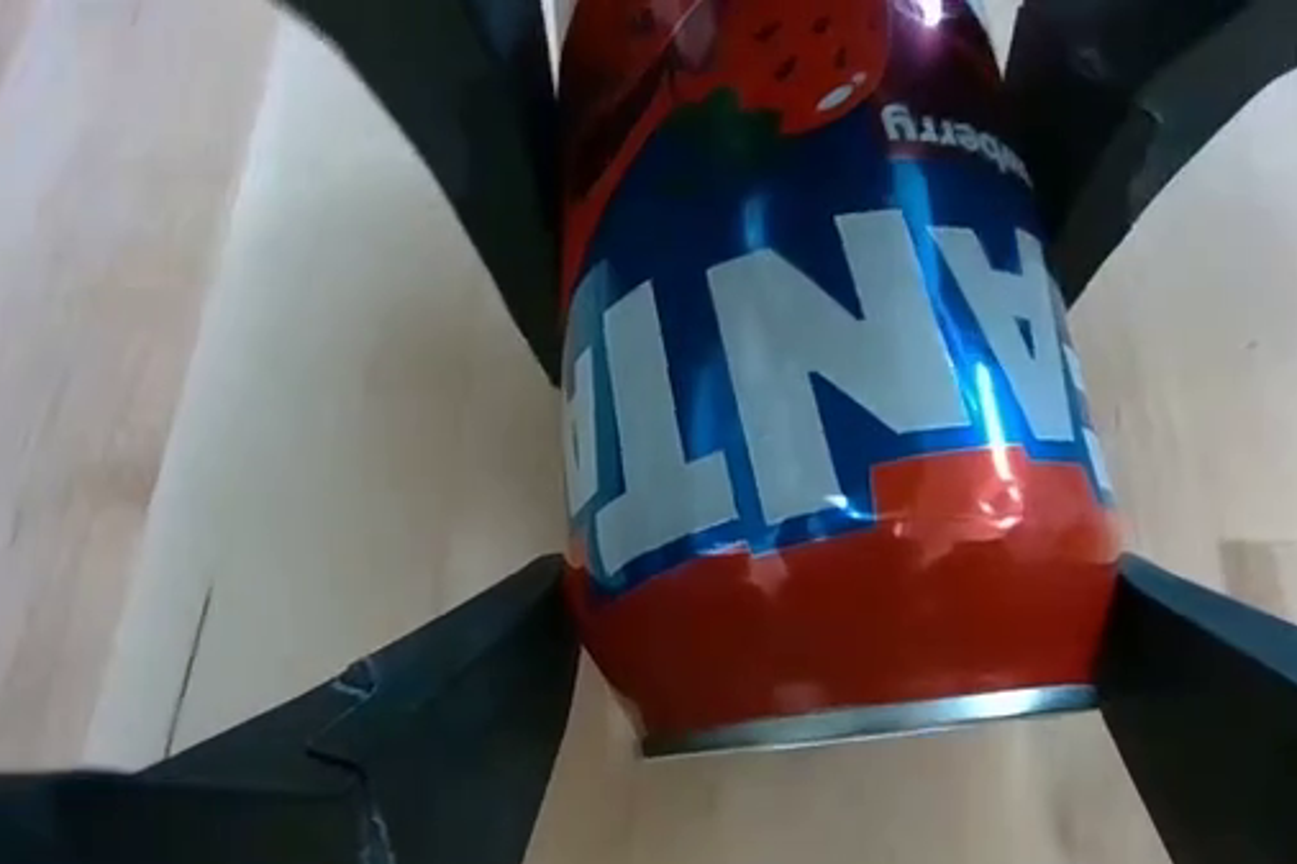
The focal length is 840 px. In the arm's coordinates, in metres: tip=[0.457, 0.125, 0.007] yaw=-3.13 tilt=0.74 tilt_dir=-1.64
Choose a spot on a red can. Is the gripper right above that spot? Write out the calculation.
Red can: pixel (839, 437)
Spot straight below the gripper: (848, 601)
Error right in the image ≈ -0.006 m
Error up in the image ≈ 0.007 m
Image right, in the arm's axes = (cos(yaw), sin(yaw)) = (cos(-3.13), sin(-3.13)) = (-1.000, -0.012)
Image up, in the arm's axes = (-sin(yaw), cos(yaw)) = (0.012, -1.000)
Move = error right * image right + error up * image up = -0.006 * (-1.000, -0.012) + 0.007 * (0.012, -1.000) = (0.006, -0.007) m
Target = tip + move = (0.457, 0.125) + (0.006, -0.007) = (0.463, 0.118) m
Length of the move = sqrt(0.006^2 + (-0.007)^2) = 0.009 m
Lined up (within 0.02 m)? 0.009 < 0.02, so yes
